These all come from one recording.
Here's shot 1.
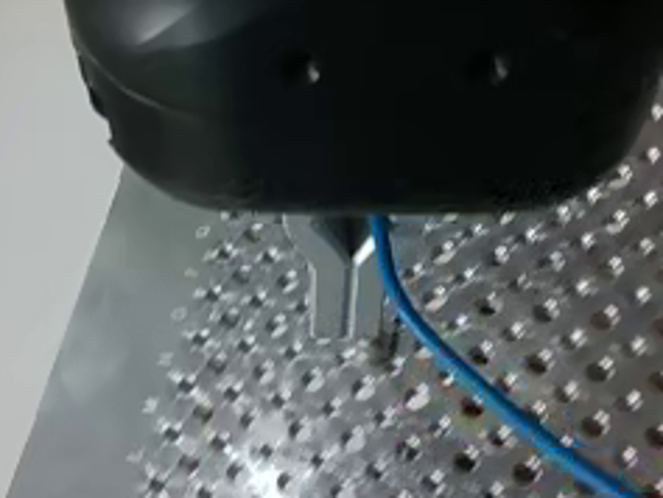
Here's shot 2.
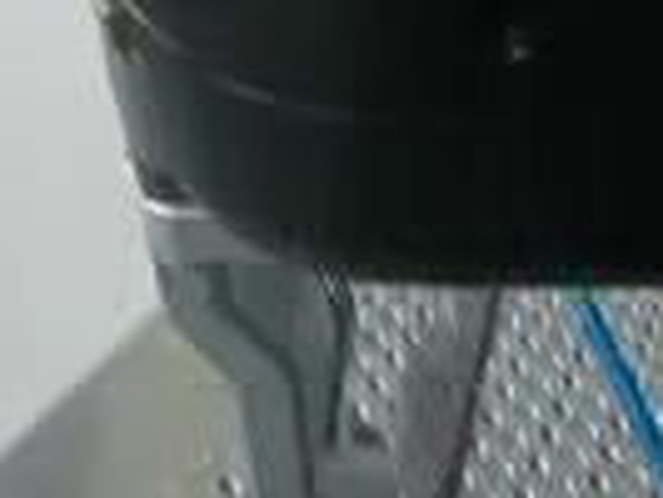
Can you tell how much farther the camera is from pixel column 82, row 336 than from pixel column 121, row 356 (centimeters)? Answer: 97.3
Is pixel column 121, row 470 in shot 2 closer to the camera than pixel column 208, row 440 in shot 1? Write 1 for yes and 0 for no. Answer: 0
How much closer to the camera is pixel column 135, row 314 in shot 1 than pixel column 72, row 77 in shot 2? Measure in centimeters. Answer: 101.5
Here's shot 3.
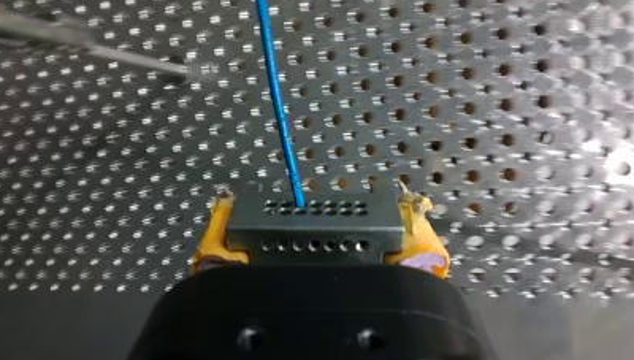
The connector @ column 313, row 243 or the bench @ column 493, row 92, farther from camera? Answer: bench
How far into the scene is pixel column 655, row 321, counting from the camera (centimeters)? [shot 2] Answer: 57.7
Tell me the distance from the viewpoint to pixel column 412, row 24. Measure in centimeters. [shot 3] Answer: 28.7
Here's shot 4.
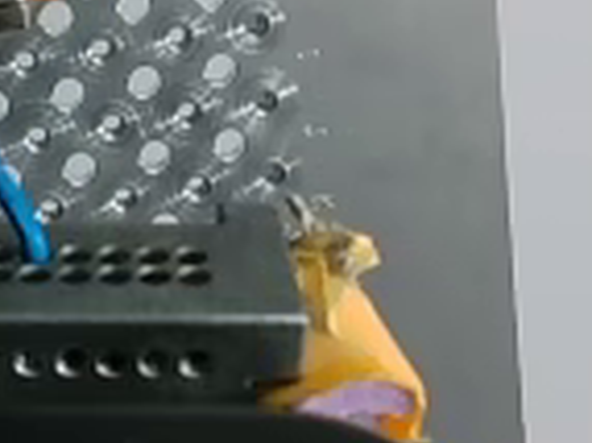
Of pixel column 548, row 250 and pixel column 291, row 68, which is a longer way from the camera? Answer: pixel column 548, row 250
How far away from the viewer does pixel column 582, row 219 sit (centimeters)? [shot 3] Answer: 28.3
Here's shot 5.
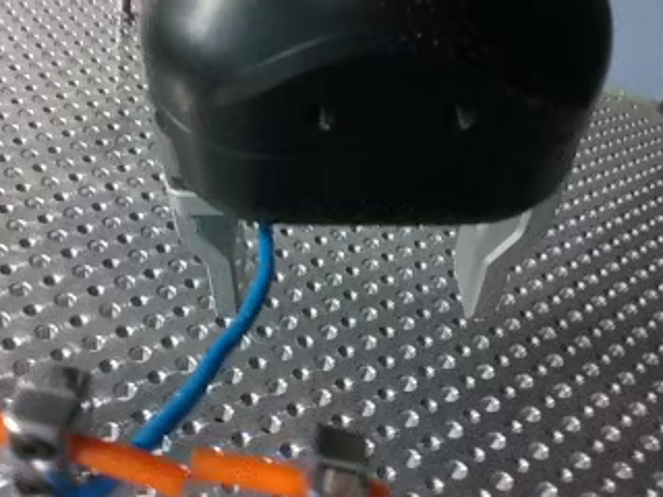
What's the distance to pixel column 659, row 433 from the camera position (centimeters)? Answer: 31.4
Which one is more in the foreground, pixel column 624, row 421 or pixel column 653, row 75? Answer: pixel column 624, row 421
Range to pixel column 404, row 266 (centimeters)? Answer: 36.2
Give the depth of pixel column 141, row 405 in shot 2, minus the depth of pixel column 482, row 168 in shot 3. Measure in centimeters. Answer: 17.9
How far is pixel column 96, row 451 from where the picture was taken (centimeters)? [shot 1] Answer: 32.7
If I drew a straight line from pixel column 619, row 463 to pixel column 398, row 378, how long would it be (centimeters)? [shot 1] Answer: 7.9
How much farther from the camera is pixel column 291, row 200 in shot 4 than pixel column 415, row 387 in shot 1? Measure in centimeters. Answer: 5.6
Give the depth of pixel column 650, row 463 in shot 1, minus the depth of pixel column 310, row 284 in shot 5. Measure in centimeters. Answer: -4.9
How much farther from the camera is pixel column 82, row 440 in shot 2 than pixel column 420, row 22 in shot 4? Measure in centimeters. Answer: 8.4
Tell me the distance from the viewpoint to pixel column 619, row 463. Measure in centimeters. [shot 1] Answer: 28.6
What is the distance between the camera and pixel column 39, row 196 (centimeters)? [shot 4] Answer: 35.2
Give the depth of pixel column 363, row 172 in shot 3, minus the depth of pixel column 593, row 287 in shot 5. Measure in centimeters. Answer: -9.1
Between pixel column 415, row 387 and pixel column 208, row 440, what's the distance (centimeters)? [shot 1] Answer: 8.1
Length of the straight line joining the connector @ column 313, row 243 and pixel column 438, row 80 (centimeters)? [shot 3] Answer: 20.1
